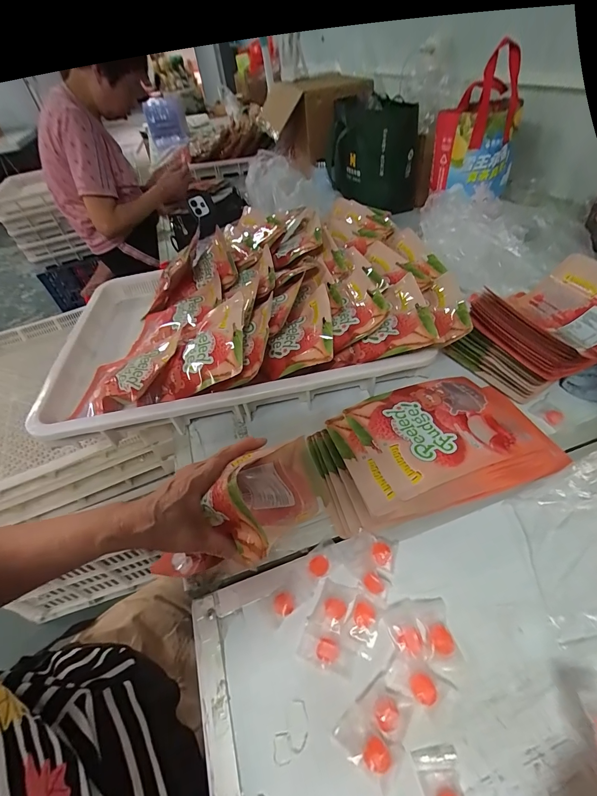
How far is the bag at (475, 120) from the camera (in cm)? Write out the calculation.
Opposite edges: (503, 38), (474, 193)
Actual size ≈ 34.7 cm
Apparent size = √((503 − 474)² + (193 − 38)²) = 158 px
Focal length ≈ 340 px
Distance = focal length × actual size / apparent size = 340 × 34.7 / 158 = 74.7 cm
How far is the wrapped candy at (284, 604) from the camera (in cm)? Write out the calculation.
Opposite edges: (270, 620), (298, 596)
Actual size ≈ 3.8 cm
Apparent size = √((298 − 270)² + (620 − 596)²) = 37 px
Distance = focal length × actual size / apparent size = 340 × 3.8 / 37 = 34.9 cm
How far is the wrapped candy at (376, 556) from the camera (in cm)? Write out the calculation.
Opposite edges: (371, 533), (371, 571)
Actual size ≈ 4.2 cm
Apparent size = 571 − 533 = 38 px
Distance = focal length × actual size / apparent size = 340 × 4.2 / 38 = 37.6 cm
